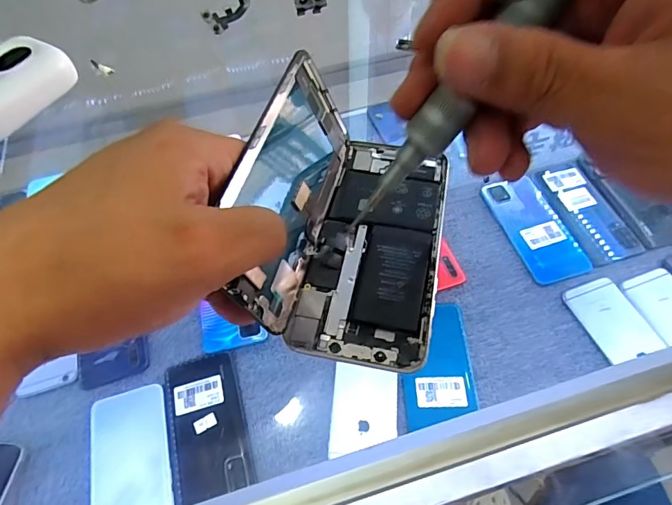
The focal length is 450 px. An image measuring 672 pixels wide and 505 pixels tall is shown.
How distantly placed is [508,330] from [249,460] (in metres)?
0.309

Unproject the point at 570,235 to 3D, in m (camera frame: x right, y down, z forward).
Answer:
(0.293, -0.021, 0.564)

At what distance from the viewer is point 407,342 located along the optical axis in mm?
217

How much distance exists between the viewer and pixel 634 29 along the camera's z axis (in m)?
0.139

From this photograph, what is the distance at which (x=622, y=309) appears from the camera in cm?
50.5

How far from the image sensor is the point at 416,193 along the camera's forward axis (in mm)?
261

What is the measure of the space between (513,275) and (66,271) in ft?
1.641

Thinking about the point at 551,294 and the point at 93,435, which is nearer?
the point at 93,435

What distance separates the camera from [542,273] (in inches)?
21.17

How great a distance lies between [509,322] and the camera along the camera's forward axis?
1.680 feet

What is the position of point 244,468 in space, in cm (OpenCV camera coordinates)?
(-8.8, 20.9, 43.5)

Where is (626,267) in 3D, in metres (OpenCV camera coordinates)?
(0.346, 0.017, 0.536)

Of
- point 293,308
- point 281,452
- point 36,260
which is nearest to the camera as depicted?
point 36,260

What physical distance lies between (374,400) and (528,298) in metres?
0.217

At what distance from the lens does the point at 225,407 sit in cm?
46.7

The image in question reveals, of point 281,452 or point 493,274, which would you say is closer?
point 281,452

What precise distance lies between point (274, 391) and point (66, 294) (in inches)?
14.52

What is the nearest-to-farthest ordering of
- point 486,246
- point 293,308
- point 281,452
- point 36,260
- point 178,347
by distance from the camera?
point 36,260 < point 293,308 < point 281,452 < point 178,347 < point 486,246

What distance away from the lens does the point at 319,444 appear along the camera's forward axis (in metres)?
0.448

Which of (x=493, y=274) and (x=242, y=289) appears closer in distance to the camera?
(x=242, y=289)

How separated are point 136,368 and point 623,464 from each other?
0.569 meters

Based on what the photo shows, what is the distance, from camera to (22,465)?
44.0cm

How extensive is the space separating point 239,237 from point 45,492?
44.8cm
